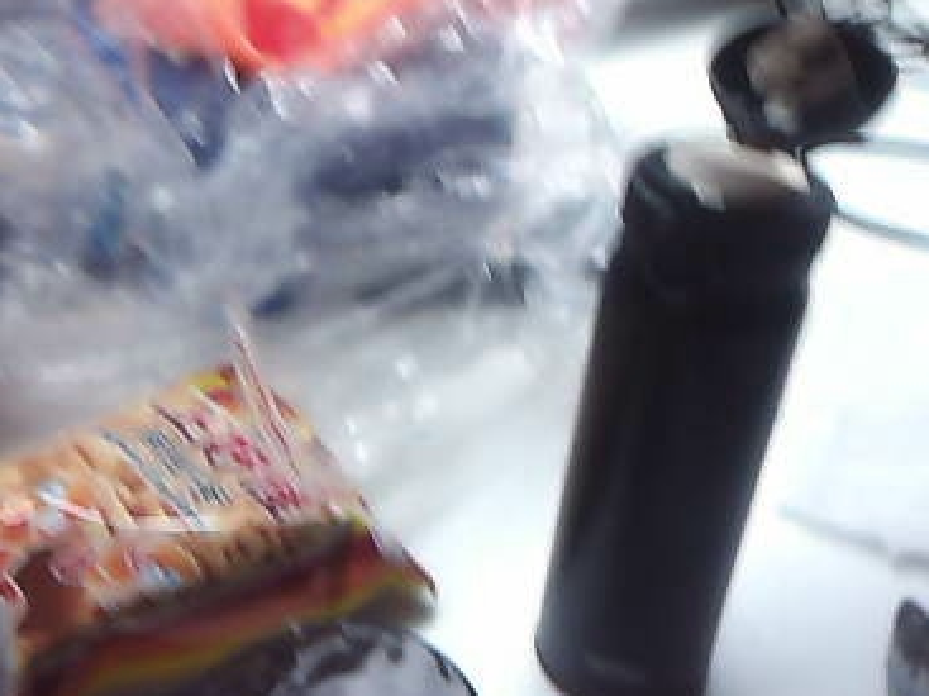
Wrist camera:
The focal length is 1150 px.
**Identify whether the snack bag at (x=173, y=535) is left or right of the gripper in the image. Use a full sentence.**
In the photo, the snack bag at (x=173, y=535) is found to the left of the gripper.

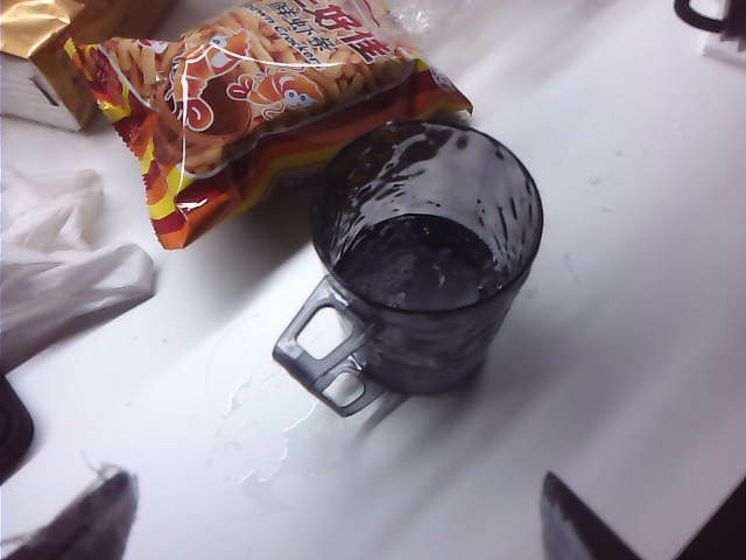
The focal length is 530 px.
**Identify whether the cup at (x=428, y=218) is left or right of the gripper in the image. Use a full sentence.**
In the photo, the cup at (x=428, y=218) is found to the right of the gripper.

